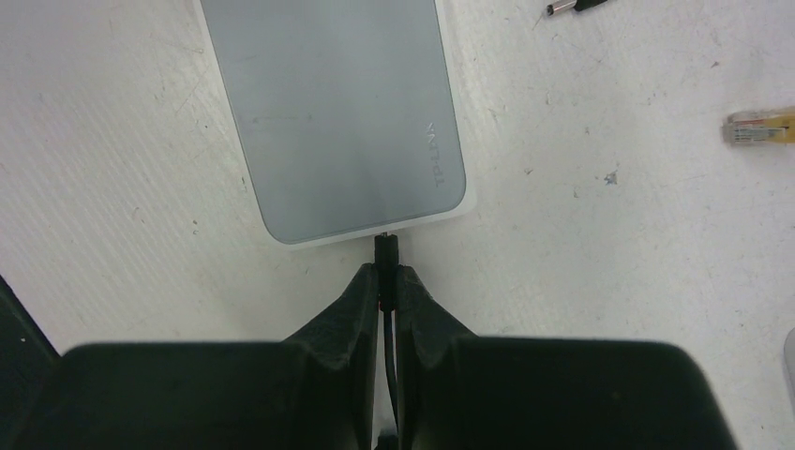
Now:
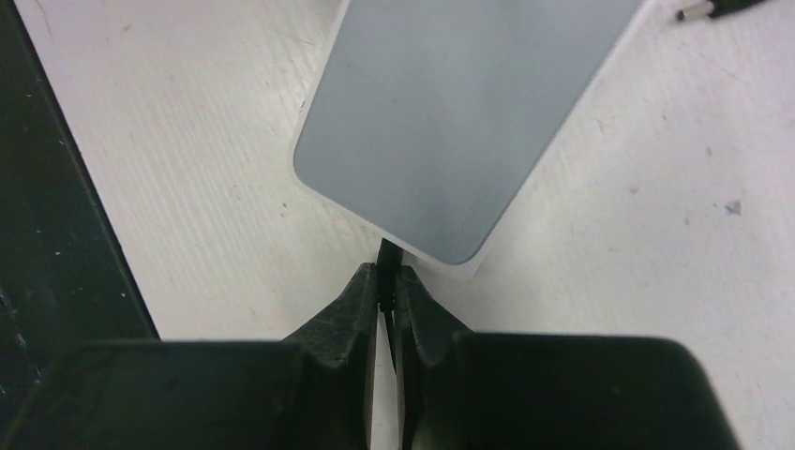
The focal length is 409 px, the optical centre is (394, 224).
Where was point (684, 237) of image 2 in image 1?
[575, 209]
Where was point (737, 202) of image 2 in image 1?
[613, 174]
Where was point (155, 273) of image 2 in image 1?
[59, 311]
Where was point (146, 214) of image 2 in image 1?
[37, 249]
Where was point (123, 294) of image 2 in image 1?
[22, 339]
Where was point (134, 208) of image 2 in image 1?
[21, 245]
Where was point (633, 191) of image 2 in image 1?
[528, 173]
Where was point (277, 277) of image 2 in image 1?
[199, 296]
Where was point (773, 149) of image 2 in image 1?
[637, 124]
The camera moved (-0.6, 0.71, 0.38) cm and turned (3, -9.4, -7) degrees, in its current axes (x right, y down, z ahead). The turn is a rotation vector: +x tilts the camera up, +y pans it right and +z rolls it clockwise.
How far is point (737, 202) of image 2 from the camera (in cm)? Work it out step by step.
Match in image 1: (613, 174)
Lens distortion: small
With the camera's turn undone = (613, 174) rotated by (-3, 9.4, 7) degrees = (711, 226)
Shift in x = 711 - 737 = -26 px
Pixels from centre = 711 - 394 = 317 px
Depth = (focal length × move right - pixels from centre × move ahead) / shift = (409 × (-0.6) - 317 × 0.38) / (-26) = (-245.4 - 120.46) / (-26) = -365.86 / (-26) = 14.1 cm
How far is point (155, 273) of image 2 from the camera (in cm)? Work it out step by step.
Match in image 1: (59, 311)
Lens distortion: small
With the camera's turn undone = (59, 311) rotated by (-3, 9.4, 7) degrees = (148, 289)
Shift in y = 289 - 273 = 16 px
Pixels from centre = 289 - 224 = 65 px
Depth = (focal length × move down - pixels from centre × move ahead) / shift = (409 × 0.71 - 65 × 0.38) / 16 = (290.39 - 24.7) / 16 = 265.69 / 16 = 16.6 cm
